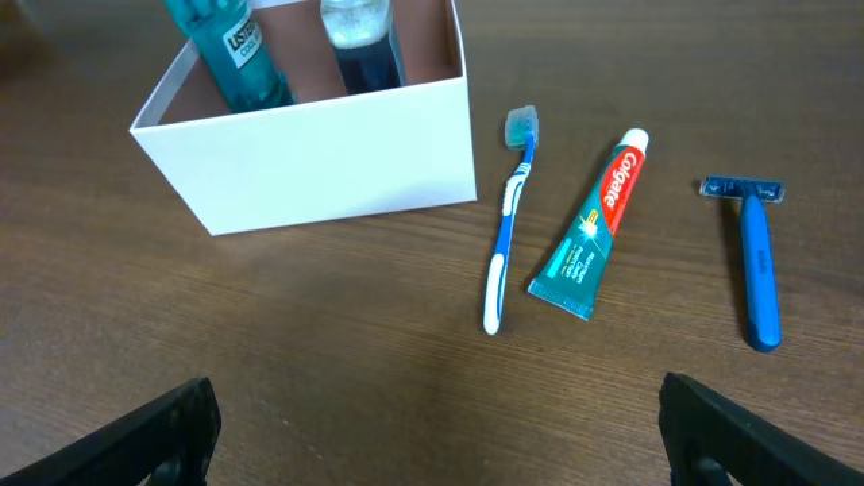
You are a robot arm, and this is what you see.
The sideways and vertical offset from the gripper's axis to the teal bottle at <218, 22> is 14 centimeters left and 8 centimeters up.
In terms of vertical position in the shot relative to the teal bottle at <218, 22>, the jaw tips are further down.
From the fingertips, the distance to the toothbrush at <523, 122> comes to 27 centimeters.
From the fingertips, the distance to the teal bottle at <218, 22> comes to 30 centimeters.
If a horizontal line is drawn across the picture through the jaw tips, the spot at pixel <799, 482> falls below it.
